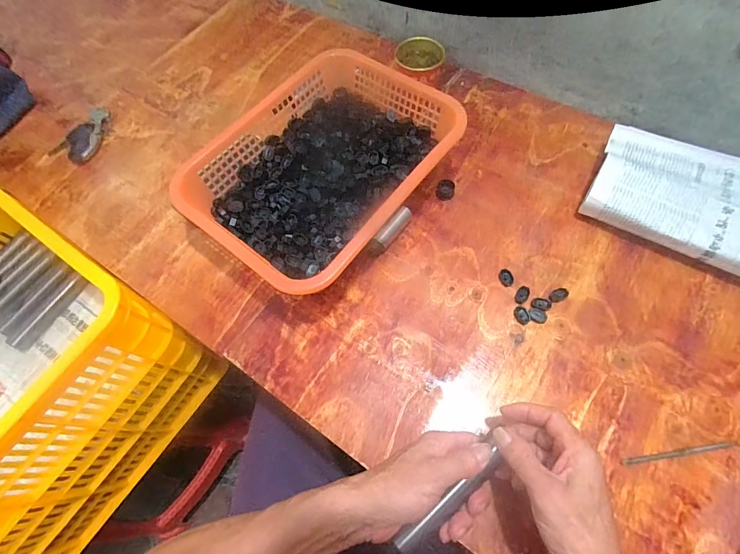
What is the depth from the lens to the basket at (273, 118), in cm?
51.5
